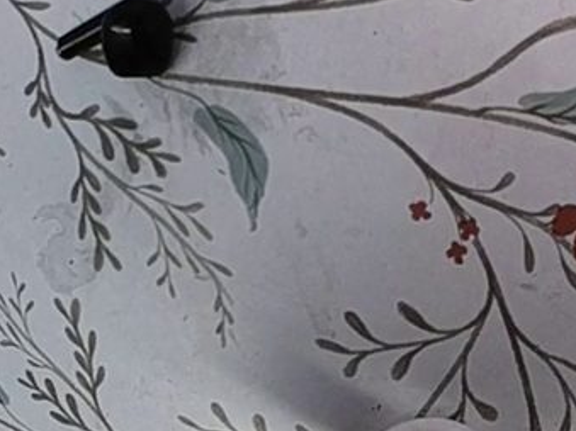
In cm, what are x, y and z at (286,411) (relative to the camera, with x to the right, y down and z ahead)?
(0.0, 4.3, 12.2)

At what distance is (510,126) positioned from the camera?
10.0 centimetres

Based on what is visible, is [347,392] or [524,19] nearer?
[524,19]

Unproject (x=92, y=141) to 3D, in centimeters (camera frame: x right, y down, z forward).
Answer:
(-4.5, -1.7, 12.7)

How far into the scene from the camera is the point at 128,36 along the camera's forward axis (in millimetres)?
108

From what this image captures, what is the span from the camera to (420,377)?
0.366 feet

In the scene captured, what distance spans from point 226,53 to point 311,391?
7.2 centimetres

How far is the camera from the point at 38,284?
0.139 meters

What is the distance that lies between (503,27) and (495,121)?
17mm

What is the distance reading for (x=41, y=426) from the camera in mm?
147

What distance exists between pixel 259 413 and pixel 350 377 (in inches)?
0.92

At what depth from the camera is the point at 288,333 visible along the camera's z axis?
0.391 feet

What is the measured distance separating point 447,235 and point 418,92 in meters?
0.027

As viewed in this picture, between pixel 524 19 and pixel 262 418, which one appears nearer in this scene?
pixel 524 19

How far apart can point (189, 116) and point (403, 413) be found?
0.076 meters

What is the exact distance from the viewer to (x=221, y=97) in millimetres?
116

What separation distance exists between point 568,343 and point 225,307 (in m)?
0.071

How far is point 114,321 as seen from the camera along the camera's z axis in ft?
0.435

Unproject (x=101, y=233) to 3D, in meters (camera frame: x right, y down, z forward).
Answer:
(-0.043, 0.004, 0.130)

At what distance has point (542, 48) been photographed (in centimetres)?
9.6

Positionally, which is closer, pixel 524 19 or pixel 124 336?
pixel 524 19
